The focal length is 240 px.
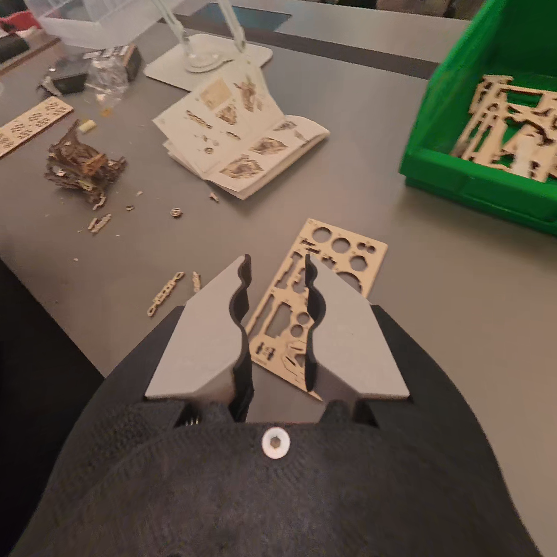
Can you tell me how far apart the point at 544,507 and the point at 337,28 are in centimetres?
70.5

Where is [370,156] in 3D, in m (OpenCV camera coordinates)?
(0.120, -0.157, 0.306)

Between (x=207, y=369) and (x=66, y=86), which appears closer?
(x=207, y=369)

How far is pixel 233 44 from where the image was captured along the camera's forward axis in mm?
473

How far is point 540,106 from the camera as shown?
285 millimetres

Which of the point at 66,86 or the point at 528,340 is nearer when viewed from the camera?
the point at 528,340

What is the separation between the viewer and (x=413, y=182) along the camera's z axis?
270mm

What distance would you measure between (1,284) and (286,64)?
54.5 cm

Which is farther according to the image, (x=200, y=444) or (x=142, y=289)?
(x=142, y=289)

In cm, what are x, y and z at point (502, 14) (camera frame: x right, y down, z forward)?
(28.5, -33.5, 30.2)

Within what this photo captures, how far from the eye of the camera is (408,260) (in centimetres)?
23.9

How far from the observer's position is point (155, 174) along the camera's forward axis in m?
0.346

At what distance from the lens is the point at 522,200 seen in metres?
0.206

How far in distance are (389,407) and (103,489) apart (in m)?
0.063

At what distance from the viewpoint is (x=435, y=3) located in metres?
1.757

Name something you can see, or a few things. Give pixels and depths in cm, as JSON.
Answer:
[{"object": "bin", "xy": [453, 161], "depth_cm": 22.0}, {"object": "booklet", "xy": [238, 135], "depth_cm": 33.8}, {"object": "punched-out sheet", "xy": [330, 279], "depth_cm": 10.9}, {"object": "model", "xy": [82, 169], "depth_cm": 30.9}]

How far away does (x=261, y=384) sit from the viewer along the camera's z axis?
20.7 centimetres

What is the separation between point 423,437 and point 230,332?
0.059 m
